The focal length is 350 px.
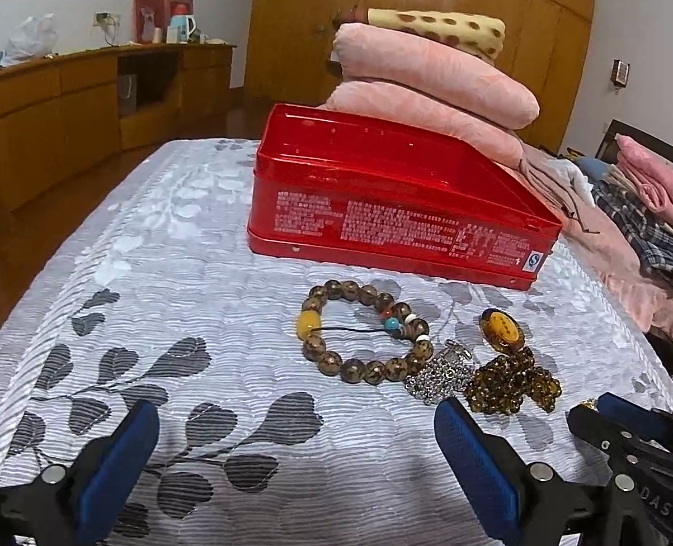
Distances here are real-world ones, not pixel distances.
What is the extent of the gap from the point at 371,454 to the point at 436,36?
3.644 ft

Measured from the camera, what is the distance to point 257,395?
0.466 ft

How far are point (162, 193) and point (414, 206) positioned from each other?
8.48 inches

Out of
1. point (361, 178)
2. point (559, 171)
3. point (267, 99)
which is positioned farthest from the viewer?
point (267, 99)

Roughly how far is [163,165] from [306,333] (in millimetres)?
280

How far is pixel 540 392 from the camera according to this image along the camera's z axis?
171 mm

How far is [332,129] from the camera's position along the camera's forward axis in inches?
15.48

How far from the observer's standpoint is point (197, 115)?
2.167 meters

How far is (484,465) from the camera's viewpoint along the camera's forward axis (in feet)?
0.240

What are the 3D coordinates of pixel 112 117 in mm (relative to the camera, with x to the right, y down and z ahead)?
(-1107, -834, 1353)

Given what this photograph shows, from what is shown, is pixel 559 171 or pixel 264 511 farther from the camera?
pixel 559 171

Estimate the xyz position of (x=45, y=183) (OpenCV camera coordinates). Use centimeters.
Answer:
(-124.4, -43.6, 106.4)

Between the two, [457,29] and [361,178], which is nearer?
[361,178]

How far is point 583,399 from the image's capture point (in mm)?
179

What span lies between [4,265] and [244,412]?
1273mm

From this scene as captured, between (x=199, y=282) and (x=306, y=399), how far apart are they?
97 mm

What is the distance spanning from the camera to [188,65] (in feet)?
5.988

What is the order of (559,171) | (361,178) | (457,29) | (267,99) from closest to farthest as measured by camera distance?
(361,178) → (457,29) → (559,171) → (267,99)

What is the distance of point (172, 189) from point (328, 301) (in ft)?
0.632

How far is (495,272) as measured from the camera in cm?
25.6

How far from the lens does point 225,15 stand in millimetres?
2641

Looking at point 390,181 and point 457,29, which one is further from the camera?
point 457,29

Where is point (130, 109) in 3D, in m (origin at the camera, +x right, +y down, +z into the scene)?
(-1.109, -0.955, 1.514)
